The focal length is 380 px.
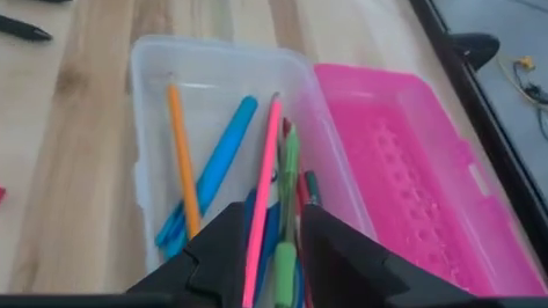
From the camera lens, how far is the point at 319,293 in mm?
89

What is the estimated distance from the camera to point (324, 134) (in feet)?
0.875

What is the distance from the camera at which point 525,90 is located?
8.511 feet

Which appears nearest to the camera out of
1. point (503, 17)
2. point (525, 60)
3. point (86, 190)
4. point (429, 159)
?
point (86, 190)

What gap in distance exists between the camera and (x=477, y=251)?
12.03 inches

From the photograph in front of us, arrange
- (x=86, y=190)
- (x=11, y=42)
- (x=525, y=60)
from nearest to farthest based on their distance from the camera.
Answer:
1. (x=86, y=190)
2. (x=11, y=42)
3. (x=525, y=60)

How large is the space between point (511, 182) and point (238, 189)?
0.926 ft

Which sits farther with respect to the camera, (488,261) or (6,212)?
(488,261)

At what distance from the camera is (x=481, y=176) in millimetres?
320

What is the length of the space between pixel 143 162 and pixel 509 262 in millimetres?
271

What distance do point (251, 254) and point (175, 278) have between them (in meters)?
0.151

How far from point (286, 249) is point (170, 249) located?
0.213 ft

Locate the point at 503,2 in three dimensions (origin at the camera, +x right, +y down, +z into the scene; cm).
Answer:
(188.7, -125.3, 327.4)

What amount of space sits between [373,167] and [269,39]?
0.150m

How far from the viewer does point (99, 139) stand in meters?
0.225

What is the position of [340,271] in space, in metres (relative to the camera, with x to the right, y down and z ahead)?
(0.013, 0.023, 0.076)

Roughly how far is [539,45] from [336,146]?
3.521 meters

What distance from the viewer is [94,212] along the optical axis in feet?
0.661

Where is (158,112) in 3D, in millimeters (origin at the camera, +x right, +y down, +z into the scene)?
(-80, -28, 251)

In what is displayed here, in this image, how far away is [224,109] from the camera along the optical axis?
0.277m

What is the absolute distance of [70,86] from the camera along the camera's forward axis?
23.5 centimetres

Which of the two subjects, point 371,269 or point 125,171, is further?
point 125,171
